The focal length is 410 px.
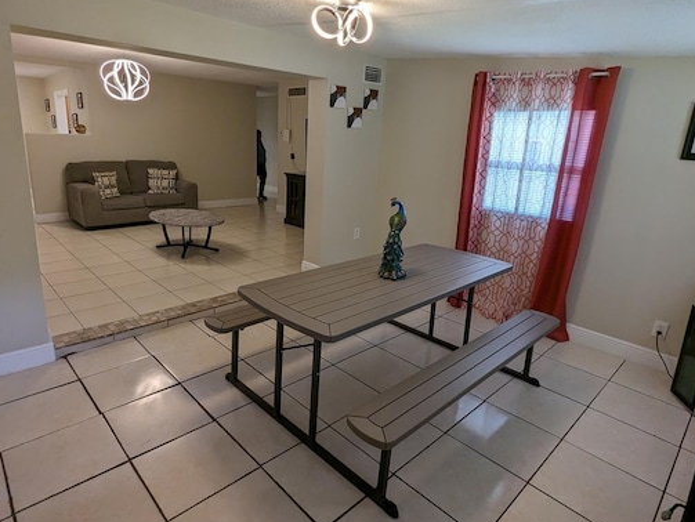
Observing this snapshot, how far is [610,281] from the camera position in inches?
124

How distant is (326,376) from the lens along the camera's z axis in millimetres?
2660

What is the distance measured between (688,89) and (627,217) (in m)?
0.87

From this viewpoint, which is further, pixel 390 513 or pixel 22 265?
pixel 22 265

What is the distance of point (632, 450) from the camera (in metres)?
2.21

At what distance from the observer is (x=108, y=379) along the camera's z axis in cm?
242

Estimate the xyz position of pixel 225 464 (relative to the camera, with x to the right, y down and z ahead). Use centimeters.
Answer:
(-55, 91, 189)

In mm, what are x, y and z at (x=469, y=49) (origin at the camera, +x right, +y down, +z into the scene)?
(913, -1607, 3080)

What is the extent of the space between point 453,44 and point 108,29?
2.29m

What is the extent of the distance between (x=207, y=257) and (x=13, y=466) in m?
2.97

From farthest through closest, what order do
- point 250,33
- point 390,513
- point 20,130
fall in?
point 250,33 > point 20,130 > point 390,513

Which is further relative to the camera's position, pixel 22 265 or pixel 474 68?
pixel 474 68

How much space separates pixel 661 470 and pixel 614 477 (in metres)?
0.26

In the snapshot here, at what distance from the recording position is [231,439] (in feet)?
6.68

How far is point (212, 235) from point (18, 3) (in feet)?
12.2

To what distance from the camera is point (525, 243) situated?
11.0 feet

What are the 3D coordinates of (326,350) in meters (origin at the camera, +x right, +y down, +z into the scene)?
(-0.15, 0.63, 2.99)

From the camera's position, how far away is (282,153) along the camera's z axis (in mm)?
6918

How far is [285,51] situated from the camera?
10.3 ft

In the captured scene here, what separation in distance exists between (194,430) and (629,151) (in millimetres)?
3264

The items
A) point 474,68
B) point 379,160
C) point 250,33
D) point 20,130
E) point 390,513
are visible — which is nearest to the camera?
point 390,513

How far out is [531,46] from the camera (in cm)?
281
